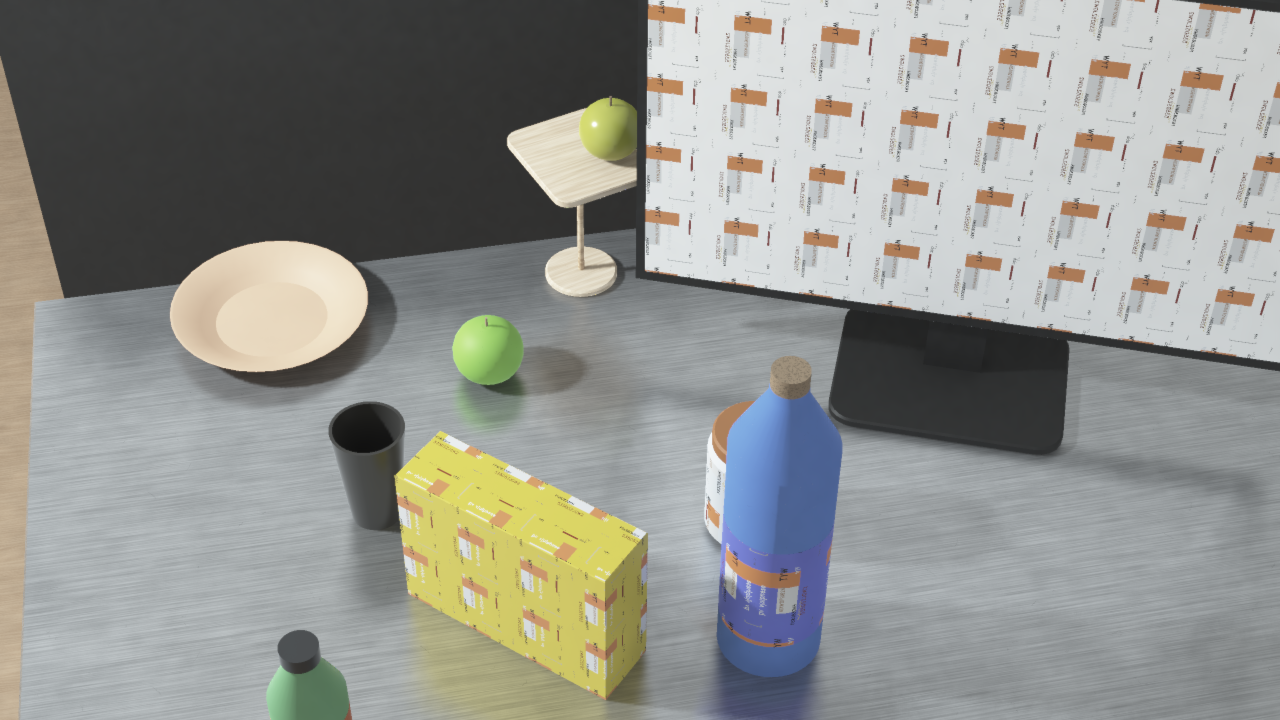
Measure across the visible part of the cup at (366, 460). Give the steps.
True size ≈ 11.5 cm
Edges: (366, 401), (366, 528)
Apparent size = 528 - 401 = 127 px
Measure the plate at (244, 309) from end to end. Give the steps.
True size ≈ 19.0 cm
Edges: (171, 322), (366, 290)
Apparent size = √((366 - 171)² + (322 - 290)²) = 198 px
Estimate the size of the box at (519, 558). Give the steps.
True size ≈ 23.0 cm
Edges: (397, 493), (645, 626)
Apparent size = √((645 - 397)² + (626 - 493)²) = 281 px
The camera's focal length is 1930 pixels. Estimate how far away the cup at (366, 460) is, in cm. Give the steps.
Distance from the camera = focal length × true size / apparent size = 1930 × 11.5 / 127 = 174.8 cm
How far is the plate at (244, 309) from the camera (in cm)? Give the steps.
Distance from the camera = focal length × true size / apparent size = 1930 × 19.0 / 198 = 185.2 cm
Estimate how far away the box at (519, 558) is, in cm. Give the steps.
Distance from the camera = focal length × true size / apparent size = 1930 × 23.0 / 281 = 158.0 cm
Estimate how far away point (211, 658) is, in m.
1.608
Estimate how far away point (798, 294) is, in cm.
181.9
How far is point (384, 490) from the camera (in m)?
1.675
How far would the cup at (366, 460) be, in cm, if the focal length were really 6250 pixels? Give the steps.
Distance from the camera = focal length × true size / apparent size = 6250 × 11.5 / 127 = 565.9 cm
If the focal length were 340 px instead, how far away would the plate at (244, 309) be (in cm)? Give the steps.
Distance from the camera = focal length × true size / apparent size = 340 × 19.0 / 198 = 32.6 cm
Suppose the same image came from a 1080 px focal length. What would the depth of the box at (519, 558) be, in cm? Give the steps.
Distance from the camera = focal length × true size / apparent size = 1080 × 23.0 / 281 = 88.4 cm
